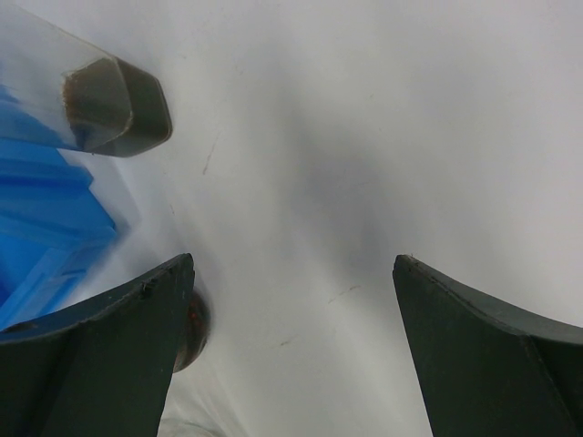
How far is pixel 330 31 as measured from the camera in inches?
9.00

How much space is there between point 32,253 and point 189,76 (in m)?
0.205

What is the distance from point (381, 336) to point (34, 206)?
23.2cm

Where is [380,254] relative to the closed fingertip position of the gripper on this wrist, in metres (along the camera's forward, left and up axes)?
(0.077, -0.055, -0.005)

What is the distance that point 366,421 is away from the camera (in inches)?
9.25

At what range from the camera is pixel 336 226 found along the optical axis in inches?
9.19

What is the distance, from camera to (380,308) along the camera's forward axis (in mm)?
229

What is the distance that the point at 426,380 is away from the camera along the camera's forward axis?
11.4cm

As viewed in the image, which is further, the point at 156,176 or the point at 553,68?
the point at 156,176

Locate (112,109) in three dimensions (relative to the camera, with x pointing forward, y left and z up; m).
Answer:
(0.212, 0.110, 0.067)

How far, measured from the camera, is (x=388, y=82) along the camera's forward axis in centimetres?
22.0

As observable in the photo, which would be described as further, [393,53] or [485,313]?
[393,53]

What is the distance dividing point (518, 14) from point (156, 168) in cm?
25.4

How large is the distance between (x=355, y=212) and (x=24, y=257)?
0.286m

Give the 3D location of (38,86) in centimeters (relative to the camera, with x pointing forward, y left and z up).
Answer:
(17.0, 12.4, 6.5)

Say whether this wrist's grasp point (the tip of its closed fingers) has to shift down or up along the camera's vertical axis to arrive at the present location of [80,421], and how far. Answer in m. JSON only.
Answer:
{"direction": "down", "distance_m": 0.026}

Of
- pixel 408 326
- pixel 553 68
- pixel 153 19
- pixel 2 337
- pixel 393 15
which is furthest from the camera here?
pixel 153 19

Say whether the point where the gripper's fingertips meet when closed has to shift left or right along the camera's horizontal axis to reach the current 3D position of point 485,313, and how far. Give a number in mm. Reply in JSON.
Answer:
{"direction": "right", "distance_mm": 46}

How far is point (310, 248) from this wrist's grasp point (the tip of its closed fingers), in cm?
9.0

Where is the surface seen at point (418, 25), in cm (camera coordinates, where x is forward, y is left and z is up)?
(21.4, -7.5, 11.9)

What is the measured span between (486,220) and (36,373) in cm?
21.8

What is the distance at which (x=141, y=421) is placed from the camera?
0.101 metres

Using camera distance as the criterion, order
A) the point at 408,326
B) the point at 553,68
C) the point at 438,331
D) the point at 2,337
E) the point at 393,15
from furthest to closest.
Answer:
the point at 393,15 > the point at 553,68 > the point at 408,326 > the point at 438,331 > the point at 2,337

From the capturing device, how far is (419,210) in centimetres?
21.9

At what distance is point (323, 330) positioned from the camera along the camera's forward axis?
0.785 feet

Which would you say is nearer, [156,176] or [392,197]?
[392,197]

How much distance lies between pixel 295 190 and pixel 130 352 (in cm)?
16.1
